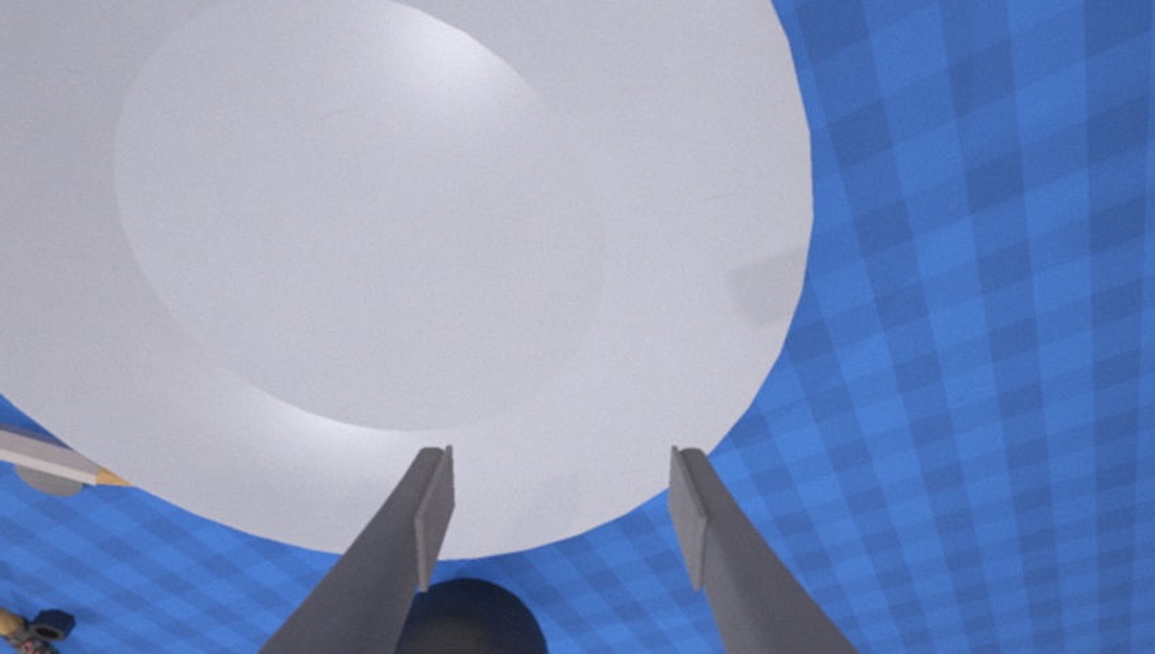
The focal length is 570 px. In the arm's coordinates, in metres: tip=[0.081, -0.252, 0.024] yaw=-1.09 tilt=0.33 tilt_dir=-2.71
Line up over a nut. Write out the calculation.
Nut: at (52, 624)
Spot straight below the gripper: (566, 348)
Error right in the image ≈ -0.211 m
Error up in the image ≈ -0.147 m
Image right, in the arm's axes = (cos(yaw), sin(yaw)) = (cos(-1.09), sin(-1.09)) = (0.462, -0.887)
Image up, in the arm's axes = (-sin(yaw), cos(yaw)) = (0.887, 0.462)
Move = error right * image right + error up * image up = -0.211 * (0.462, -0.887) + (-0.147) * (0.887, 0.462) = (-0.228, 0.119) m
New position = tip + move = (0.081, -0.252) + (-0.228, 0.119) = (-0.147, -0.133) m
Distance to move = sqrt((-0.228)^2 + 0.119^2) = 0.257 m
Already lined up (within 0.02 m)? 0.257 >= 0.02, so no
